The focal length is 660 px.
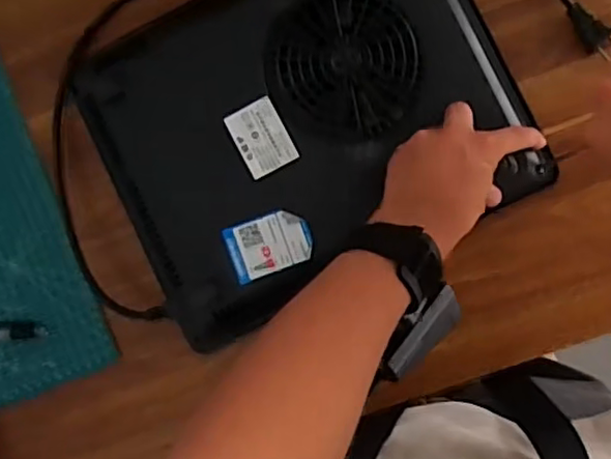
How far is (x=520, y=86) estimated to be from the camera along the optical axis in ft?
1.73

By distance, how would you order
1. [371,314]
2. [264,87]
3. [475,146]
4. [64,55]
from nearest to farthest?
[371,314] < [475,146] < [264,87] < [64,55]

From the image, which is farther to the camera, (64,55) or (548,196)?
(64,55)

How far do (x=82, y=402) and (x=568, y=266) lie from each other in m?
0.45

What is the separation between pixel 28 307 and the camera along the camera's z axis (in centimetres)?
63.1

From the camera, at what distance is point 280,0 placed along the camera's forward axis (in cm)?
52.6

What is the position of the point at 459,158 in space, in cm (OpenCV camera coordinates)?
(10.6, -4.9, 43.9)

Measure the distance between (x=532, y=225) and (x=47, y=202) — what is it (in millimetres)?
433

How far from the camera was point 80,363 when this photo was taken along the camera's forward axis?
2.035 ft

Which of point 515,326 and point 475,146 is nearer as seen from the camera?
point 475,146

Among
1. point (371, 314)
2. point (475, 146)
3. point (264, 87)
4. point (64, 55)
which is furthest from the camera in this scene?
point (64, 55)

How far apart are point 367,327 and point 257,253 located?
0.20 metres

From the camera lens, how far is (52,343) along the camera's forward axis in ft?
2.06

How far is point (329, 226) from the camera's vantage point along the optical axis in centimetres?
52.3

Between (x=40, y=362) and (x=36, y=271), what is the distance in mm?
80

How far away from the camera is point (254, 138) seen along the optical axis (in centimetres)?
52.4

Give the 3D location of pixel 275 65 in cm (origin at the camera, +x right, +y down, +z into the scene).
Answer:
(-2.3, -13.1, 51.9)

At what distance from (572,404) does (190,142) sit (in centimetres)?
39.2

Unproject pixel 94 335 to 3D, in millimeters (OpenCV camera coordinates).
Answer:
(-185, 92, 619)

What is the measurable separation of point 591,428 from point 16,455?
503 millimetres

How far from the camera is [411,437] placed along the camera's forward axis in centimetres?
47.2

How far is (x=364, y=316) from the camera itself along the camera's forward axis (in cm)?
34.4
